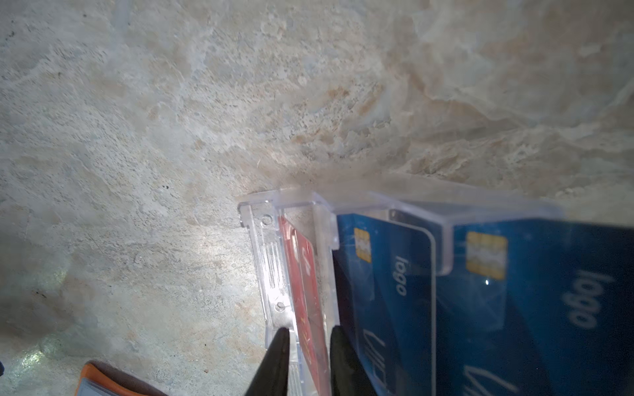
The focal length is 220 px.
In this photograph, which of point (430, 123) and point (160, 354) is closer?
point (430, 123)

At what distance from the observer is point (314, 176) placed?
146mm

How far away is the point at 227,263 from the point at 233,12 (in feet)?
0.486

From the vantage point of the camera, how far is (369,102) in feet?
0.438

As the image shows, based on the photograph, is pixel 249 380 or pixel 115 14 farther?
pixel 249 380

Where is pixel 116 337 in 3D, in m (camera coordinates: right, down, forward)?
(-0.160, 0.097, 0.187)

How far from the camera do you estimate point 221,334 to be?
0.179m

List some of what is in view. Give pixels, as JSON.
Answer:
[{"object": "clear rack", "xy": [271, 260]}, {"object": "red card", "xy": [303, 292]}]

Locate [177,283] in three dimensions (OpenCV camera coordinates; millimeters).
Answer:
(-99, 50, 171)

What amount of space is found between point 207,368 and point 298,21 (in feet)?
0.807

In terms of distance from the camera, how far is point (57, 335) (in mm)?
191

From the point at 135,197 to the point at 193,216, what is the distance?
0.139ft

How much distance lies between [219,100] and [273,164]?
0.162ft

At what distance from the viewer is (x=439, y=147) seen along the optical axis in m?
0.136

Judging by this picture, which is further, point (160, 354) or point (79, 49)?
point (160, 354)

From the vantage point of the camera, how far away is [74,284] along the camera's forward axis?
17.7cm

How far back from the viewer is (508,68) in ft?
0.409

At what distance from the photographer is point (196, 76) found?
0.137 metres
